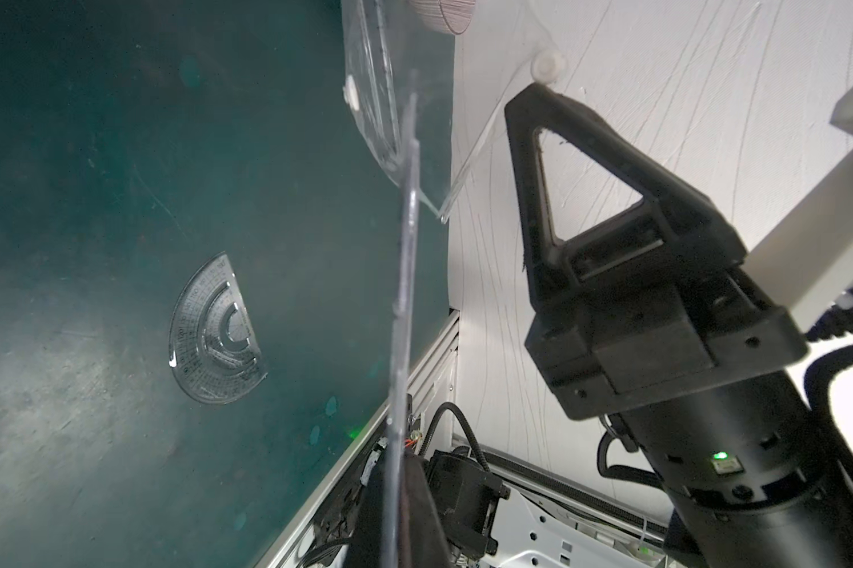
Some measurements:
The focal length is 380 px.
Input: How wide do my fingers need to spread to hold the protractor at pixel [215, 335]? Tell me briefly.
Output: I'd put it at 2.1 inches.
Input: Depth of the protractor at pixel [215, 335] from the viewer? Tell me briefly.
Output: I'd estimate 9.3 inches.
